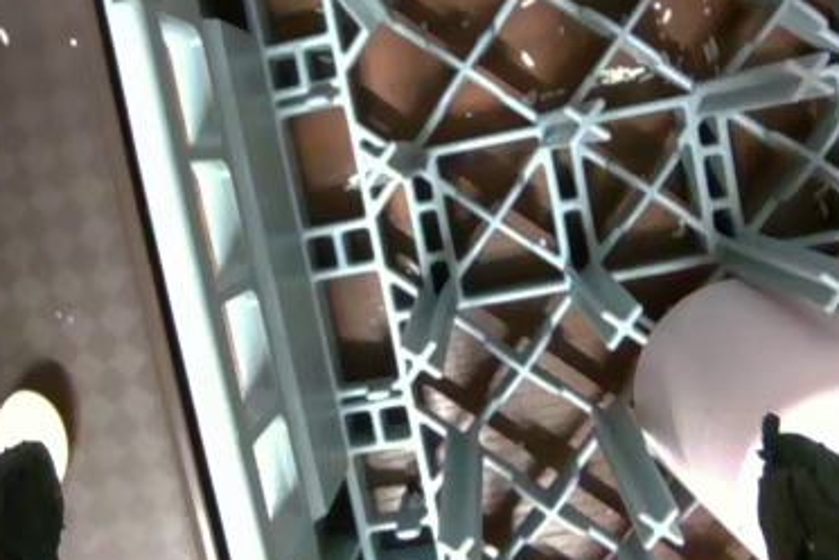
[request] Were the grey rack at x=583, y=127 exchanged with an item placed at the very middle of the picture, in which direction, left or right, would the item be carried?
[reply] right
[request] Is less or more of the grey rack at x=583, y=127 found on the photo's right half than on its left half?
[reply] more
